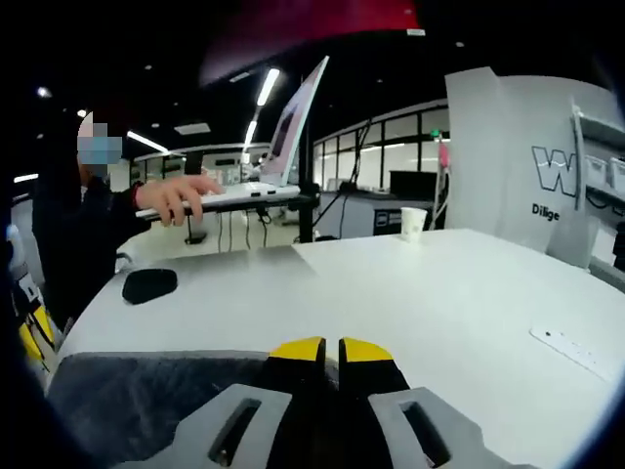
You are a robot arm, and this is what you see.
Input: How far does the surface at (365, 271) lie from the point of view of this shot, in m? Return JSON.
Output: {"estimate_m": 0.345}
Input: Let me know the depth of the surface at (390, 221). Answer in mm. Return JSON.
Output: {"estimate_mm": 2125}
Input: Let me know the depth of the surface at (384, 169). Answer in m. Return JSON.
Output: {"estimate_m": 4.001}
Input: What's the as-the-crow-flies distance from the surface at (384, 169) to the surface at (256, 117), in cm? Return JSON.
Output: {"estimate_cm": 311.7}
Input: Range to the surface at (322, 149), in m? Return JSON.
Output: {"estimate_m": 5.394}
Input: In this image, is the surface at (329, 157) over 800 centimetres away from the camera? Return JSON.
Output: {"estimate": false}
